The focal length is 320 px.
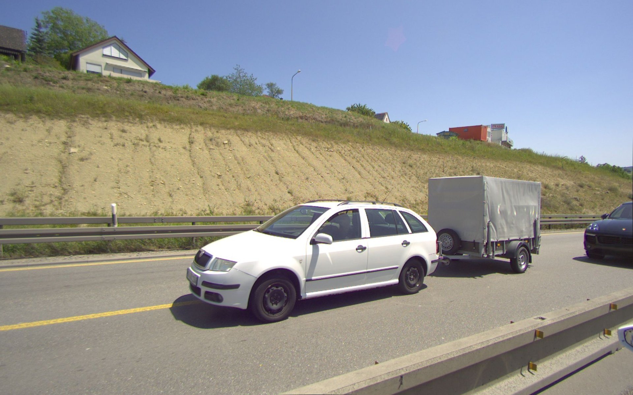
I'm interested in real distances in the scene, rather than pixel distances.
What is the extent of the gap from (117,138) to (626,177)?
248ft

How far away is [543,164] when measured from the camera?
139 feet

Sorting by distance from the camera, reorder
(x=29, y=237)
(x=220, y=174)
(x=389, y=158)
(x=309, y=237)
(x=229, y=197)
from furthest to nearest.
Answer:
(x=389, y=158) → (x=220, y=174) → (x=229, y=197) → (x=29, y=237) → (x=309, y=237)

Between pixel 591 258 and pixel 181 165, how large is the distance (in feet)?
51.1

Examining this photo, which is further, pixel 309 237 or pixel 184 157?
pixel 184 157

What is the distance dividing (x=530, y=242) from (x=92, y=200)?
1373 cm

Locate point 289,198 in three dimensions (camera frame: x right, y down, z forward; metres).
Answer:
(-1.45, -0.07, 15.95)

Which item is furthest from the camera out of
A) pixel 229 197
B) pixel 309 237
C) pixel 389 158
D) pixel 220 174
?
pixel 389 158

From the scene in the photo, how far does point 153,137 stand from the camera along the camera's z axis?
652 inches

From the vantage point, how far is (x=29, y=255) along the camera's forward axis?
716 cm

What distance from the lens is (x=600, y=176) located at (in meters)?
48.2

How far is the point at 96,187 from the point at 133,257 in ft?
21.7

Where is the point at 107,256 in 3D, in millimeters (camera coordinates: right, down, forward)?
(-4768, 1233, 7339)

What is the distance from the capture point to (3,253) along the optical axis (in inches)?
279

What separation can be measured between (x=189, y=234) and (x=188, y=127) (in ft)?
38.2

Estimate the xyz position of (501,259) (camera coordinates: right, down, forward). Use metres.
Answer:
(4.63, 1.47, 8.23)

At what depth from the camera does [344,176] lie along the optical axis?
1980cm

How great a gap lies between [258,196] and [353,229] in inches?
436

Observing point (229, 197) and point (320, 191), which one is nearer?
point (229, 197)

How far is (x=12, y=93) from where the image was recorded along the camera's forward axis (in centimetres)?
1518

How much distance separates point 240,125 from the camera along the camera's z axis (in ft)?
68.6

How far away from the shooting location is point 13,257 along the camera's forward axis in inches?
274

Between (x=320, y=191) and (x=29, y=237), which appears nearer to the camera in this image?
(x=29, y=237)
